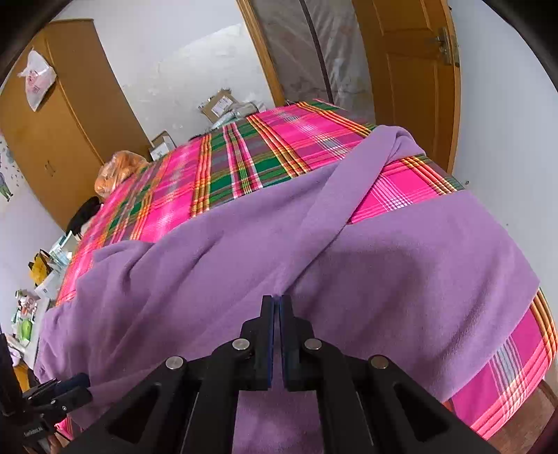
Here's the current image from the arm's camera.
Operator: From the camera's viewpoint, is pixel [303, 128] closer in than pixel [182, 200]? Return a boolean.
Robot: False
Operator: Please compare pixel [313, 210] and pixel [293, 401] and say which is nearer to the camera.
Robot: Pixel [293, 401], I think.
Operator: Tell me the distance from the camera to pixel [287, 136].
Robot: 363 mm, roughly.
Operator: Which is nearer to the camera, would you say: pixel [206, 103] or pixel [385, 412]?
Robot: Closer: pixel [385, 412]
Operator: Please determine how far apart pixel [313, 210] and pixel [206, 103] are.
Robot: About 1371 mm, straight-line.
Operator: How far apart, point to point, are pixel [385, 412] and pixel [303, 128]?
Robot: They're about 438 mm apart.
